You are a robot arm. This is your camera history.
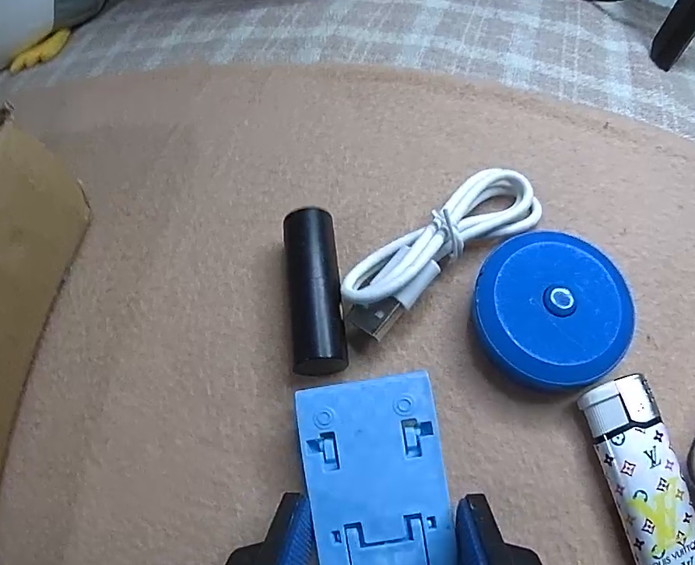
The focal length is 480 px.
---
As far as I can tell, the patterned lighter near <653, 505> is 10.3 centimetres from the camera.
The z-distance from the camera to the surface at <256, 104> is 20.7 centimetres.
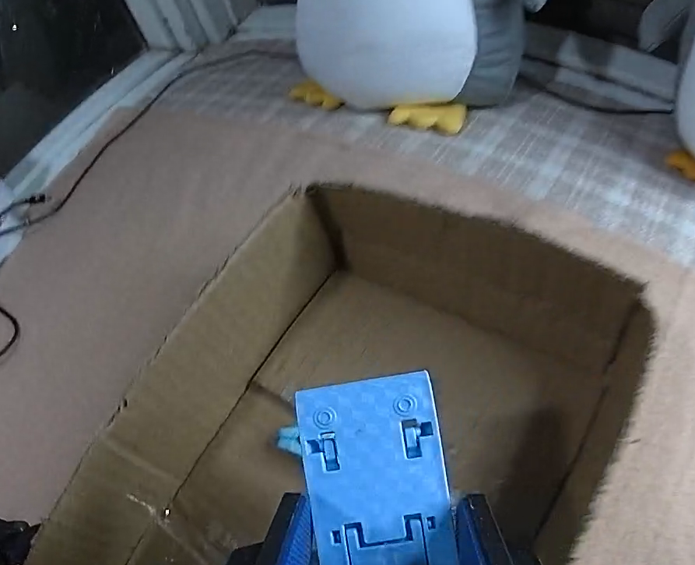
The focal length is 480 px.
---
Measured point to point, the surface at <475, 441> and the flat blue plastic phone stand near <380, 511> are 9.0 centimetres apart.
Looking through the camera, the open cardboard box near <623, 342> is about 17.2 centimetres away.
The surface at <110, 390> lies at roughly 27.1 centimetres from the camera.
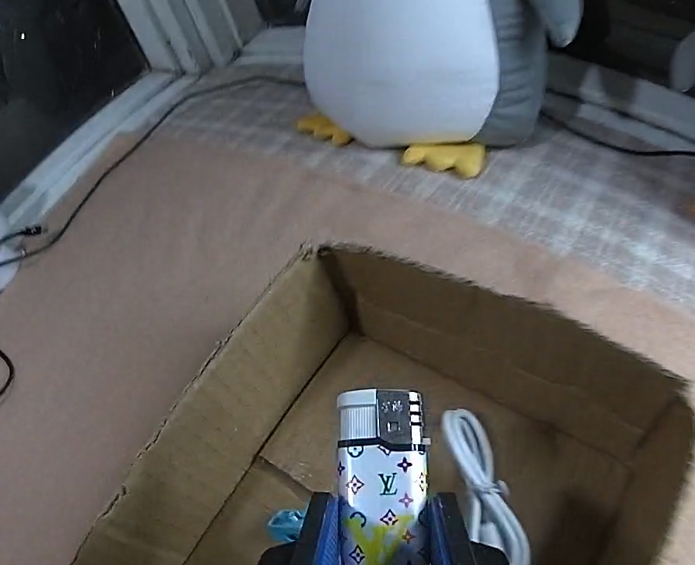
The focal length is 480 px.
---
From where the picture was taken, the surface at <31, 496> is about 24.3 centimetres away.
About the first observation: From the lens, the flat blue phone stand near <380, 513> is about 10.7 centimetres away.
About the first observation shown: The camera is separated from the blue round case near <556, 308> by 13.0 centimetres.
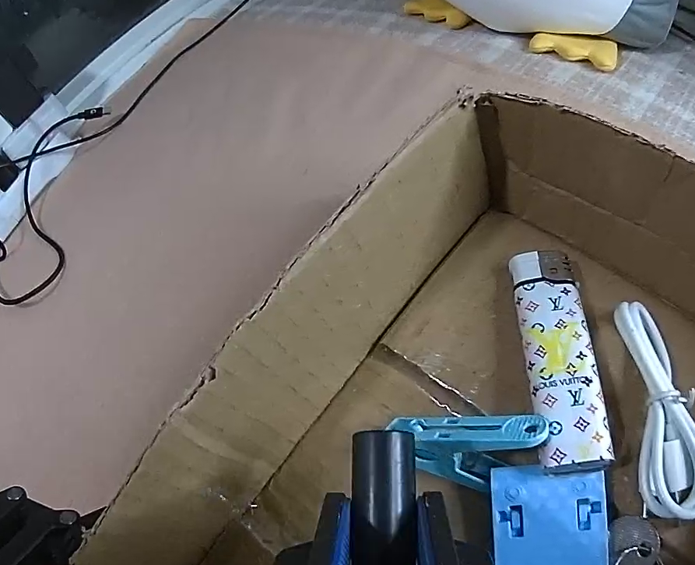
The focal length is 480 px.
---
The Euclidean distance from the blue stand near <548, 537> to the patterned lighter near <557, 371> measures 5.3 centimetres.
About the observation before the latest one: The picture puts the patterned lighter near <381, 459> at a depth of 11.6 centimetres.
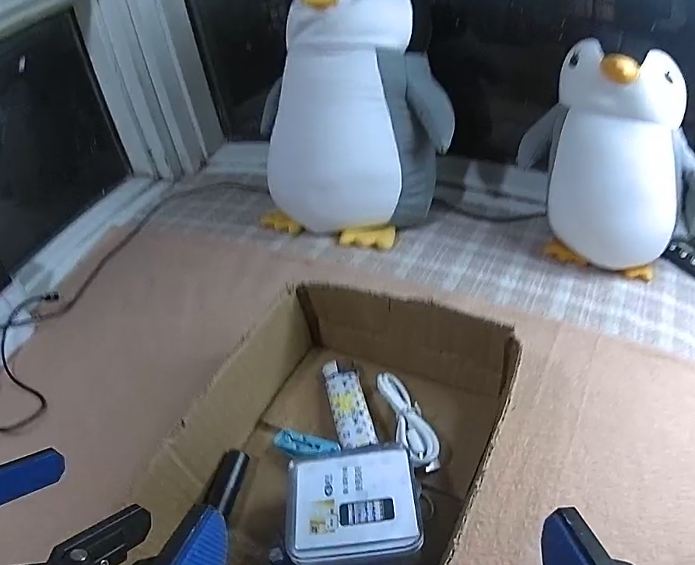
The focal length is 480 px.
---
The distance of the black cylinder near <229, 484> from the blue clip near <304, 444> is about 5.7 centimetres.
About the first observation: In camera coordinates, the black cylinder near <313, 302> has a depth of 14.2 centimetres.
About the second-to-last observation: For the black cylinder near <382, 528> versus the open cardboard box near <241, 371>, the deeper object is the open cardboard box.
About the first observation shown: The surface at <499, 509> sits 12.0 centimetres from the camera.
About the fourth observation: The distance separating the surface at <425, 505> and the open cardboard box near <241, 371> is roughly 6.8 centimetres.
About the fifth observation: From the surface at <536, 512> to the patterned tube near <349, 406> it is 13.9 centimetres.
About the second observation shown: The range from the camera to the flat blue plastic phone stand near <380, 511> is 11.5 centimetres.
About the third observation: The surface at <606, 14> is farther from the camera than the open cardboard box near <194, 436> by 12.3 centimetres.
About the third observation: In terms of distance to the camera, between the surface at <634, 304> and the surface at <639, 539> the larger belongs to the surface at <634, 304>.
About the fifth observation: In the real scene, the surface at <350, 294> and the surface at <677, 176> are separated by 29.4 centimetres, point to point.
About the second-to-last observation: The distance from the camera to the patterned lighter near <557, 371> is 14.0 centimetres.
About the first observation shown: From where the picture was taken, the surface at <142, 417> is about 15.0 centimetres away.
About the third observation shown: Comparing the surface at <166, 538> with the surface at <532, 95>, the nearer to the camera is the surface at <166, 538>.
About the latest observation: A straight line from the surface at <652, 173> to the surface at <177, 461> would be 41.3 centimetres long.
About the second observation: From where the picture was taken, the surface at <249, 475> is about 21.2 centimetres away.
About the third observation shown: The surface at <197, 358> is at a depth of 27.1 centimetres.
